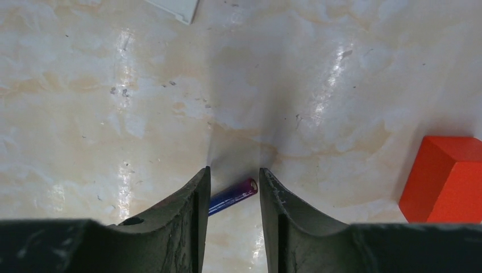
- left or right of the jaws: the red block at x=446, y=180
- right
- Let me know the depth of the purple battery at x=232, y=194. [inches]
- 6.1 inches
